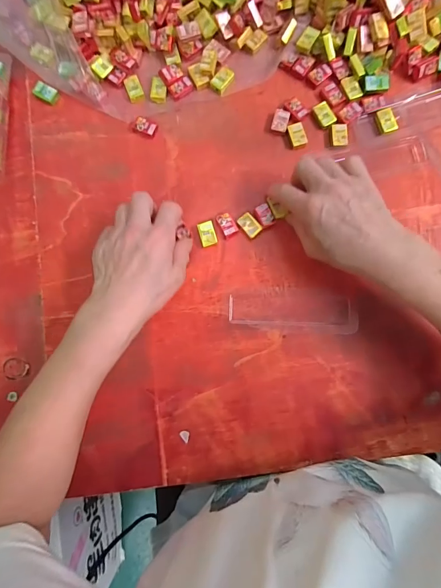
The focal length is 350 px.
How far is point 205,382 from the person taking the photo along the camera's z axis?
358 millimetres

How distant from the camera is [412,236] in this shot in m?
0.30

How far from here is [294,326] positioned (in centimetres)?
36.5

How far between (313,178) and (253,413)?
23.7 centimetres

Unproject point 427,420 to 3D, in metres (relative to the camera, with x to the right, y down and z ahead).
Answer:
(0.210, 0.129, 0.351)

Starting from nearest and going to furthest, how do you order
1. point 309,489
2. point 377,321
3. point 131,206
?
point 309,489 → point 131,206 → point 377,321

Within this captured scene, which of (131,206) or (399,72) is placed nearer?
(131,206)

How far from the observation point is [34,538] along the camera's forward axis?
0.26m

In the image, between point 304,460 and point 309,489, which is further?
point 304,460

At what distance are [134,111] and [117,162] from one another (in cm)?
6.2

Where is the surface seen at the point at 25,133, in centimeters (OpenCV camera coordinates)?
(-22.4, -18.4, 39.7)

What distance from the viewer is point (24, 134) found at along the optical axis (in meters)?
0.40

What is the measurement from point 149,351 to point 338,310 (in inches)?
7.94

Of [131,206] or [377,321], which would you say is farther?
[377,321]

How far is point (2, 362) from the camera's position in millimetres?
365

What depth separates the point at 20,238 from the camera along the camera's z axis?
38.2 centimetres

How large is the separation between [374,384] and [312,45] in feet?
1.23

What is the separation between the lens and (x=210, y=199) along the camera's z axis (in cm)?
38.1

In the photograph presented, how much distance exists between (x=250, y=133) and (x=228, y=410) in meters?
0.30

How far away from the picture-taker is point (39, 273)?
0.38 meters

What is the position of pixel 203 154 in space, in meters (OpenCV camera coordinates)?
(-0.020, -0.158, 0.390)

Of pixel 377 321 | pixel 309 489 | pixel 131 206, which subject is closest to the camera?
pixel 309 489

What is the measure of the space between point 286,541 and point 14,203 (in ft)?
1.37
